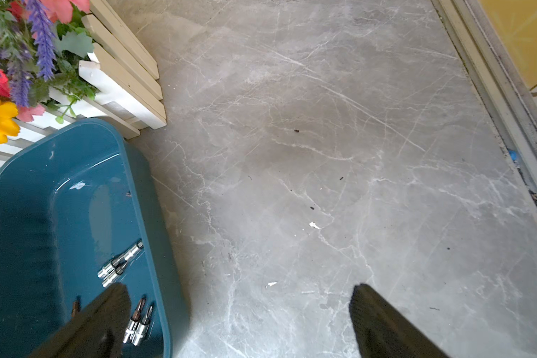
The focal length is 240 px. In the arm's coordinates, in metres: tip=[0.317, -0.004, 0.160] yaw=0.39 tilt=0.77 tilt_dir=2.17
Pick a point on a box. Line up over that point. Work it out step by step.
Box: pixel (42, 226)
Spot straight below the gripper: (268, 258)
Offset right in the image ≈ -0.269 m
Offset up in the image ≈ 0.029 m
Image right, in the arm's axes = (cos(yaw), sin(yaw)) = (cos(0.39), sin(0.39)) = (0.925, 0.380)
Image up, in the arm's axes = (-sin(yaw), cos(yaw)) = (-0.380, 0.925)
Move = offset right × image right + offset up × image up = -0.269 × (0.925, 0.380) + 0.029 × (-0.380, 0.925) = (-0.260, -0.075) m
Goal = tip + move = (0.317, -0.004) + (-0.260, -0.075) = (0.057, -0.079) m
Length of the move = √((-0.260)² + (-0.075)²) = 0.271 m
Lined up before moving (within 0.02 m)? 0.271 ≥ 0.02, so no
